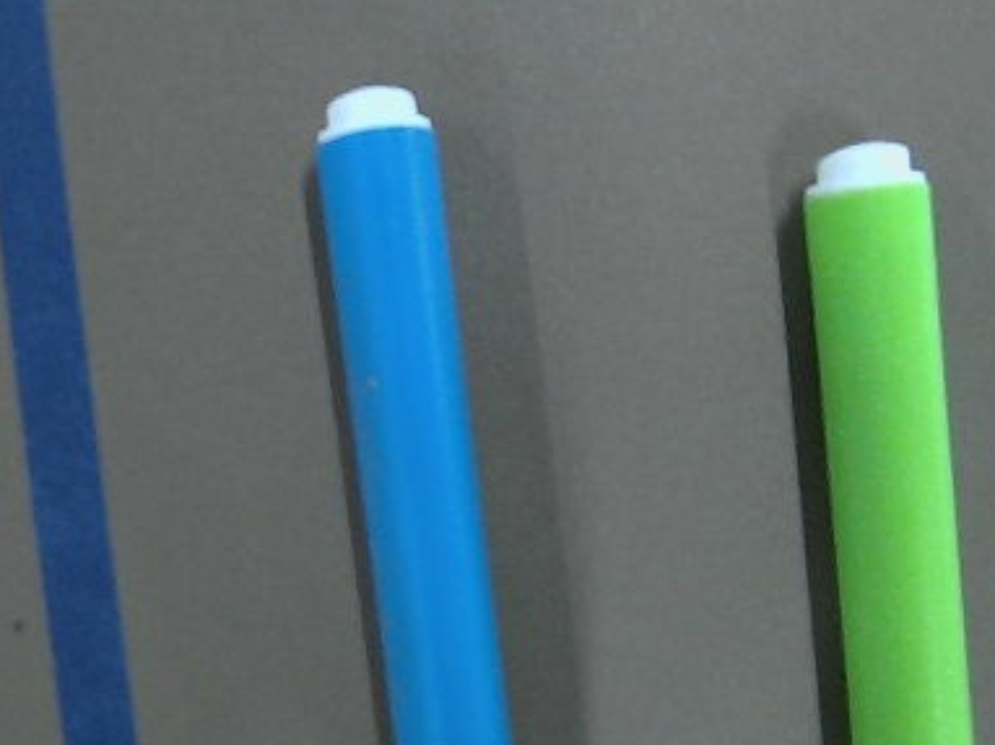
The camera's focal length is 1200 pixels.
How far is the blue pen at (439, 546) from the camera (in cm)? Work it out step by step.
Actual size ≈ 1.4 cm
Endpoints: (372, 555), (483, 541)
Apparent size = √((483 − 372)² + (555 − 541)²) = 112 px
Distance = focal length × actual size / apparent size = 1200 × 1.4 / 112 = 15.0 cm
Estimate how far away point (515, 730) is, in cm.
16.5
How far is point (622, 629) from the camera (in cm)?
16.5
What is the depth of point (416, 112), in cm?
15.6
